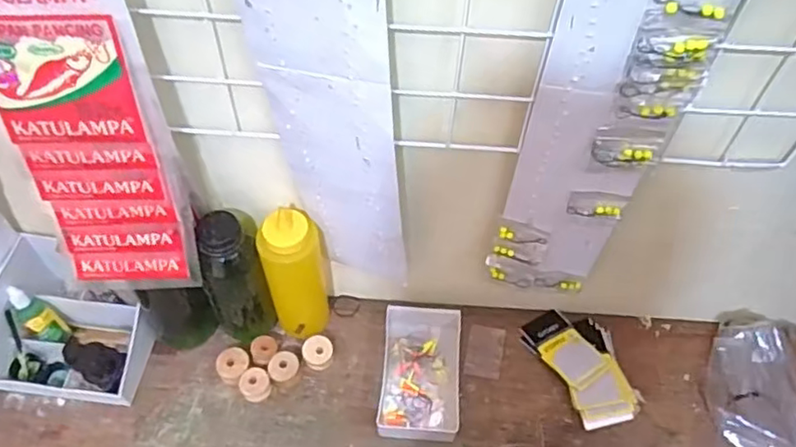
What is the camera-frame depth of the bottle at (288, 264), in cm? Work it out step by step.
Opposite edges: (279, 206), (317, 334)
Physical span across the line of sight ≈ 13.9 cm
Apparent span = √((317 - 279)² + (334 - 206)²) = 134 px
Focal length ≈ 630 px
Depth = focal length · physical span / apparent span = 630 · 13.9 / 134 = 65.4 cm
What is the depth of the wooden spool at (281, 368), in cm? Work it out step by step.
Opposite edges: (267, 366), (299, 366)
Physical span across the line of sight ≈ 3.6 cm
Apparent span = 299 - 267 = 32 px
Depth = focal length · physical span / apparent span = 630 · 3.6 / 32 = 70.9 cm
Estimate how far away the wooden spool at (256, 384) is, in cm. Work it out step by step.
Opposite edges: (254, 366), (254, 402)
Physical span across the line of sight ≈ 3.9 cm
Apparent span = 402 - 366 = 36 px
Depth = focal length · physical span / apparent span = 630 · 3.9 / 36 = 68.2 cm
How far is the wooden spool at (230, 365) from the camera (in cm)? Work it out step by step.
Opposite edges: (243, 348), (220, 378)
Physical span across the line of sight ≈ 4.1 cm
Apparent span = √((243 - 220)² + (378 - 348)²) = 38 px
Depth = focal length · physical span / apparent span = 630 · 4.1 / 38 = 68.0 cm
